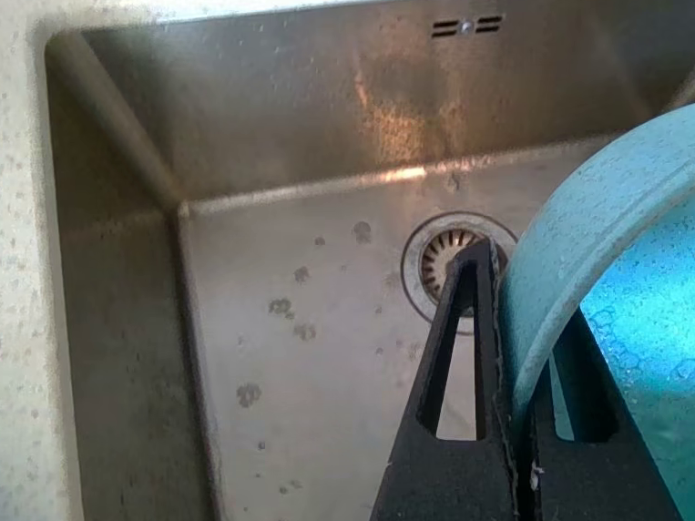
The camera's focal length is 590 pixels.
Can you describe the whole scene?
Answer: A black gripper holds a wet, light blue curved dish over a stainless steel sink. The sink is empty apart from water spots and its drain, and a pale speckled countertop runs along the left side.
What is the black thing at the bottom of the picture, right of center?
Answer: It is the pair of black gripper fingers.
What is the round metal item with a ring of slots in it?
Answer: A drain strainer
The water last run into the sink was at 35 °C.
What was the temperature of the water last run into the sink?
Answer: The water was at 35 °C.
Between the point at <552, 72> and the point at <174, 37>, which is at greater depth? Return JSON.
Answer: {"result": "point at <552, 72>"}
the point at <132, 258> vs the point at <148, 443>, which is further away
Return JSON.
Answer: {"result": "point at <132, 258>"}
closer to camera: the point at <197, 347> or the point at <255, 101>? Return JSON.
Answer: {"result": "point at <255, 101>"}
What's the z-distance of the sink at <294, 354> from the camera in centimeters? Return JSON.
Answer: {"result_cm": 50.1}
